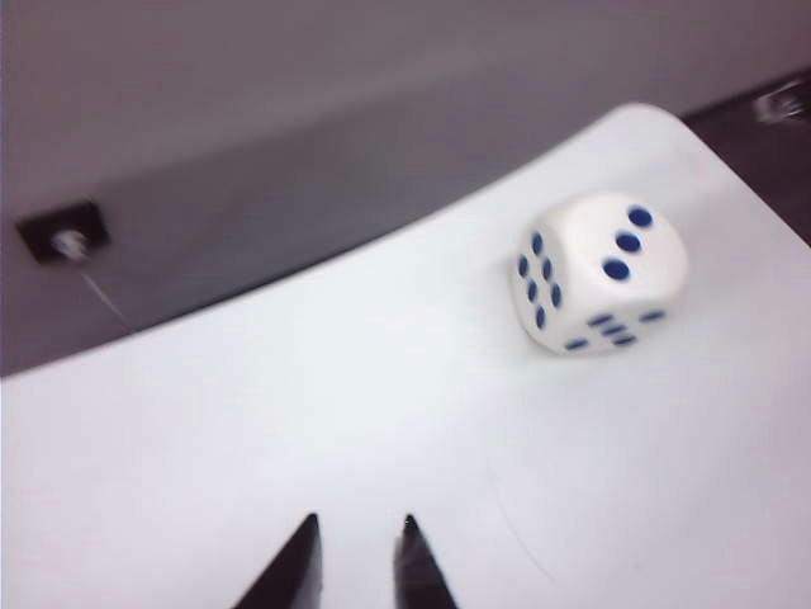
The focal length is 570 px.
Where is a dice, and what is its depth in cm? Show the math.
Location: (598, 273)
Edge pixels: (512, 283), (687, 262)
Size in the image = sqrt((687 - 512)**2 + (283 - 262)**2) = 176 px
Physical size ~ 10.8 cm
Depth = focal length * physical size / size in the image = 570 * 10.8 / 176 = 35.0 cm
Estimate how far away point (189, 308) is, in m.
1.005
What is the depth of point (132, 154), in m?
0.670
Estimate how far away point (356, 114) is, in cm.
83.2
